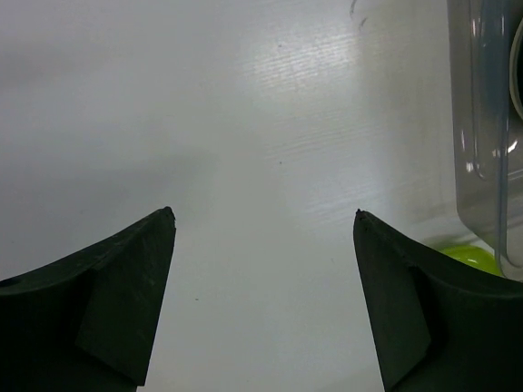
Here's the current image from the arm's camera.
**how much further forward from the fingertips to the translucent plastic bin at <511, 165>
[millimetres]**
174

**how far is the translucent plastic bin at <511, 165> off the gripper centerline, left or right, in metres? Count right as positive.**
0.261

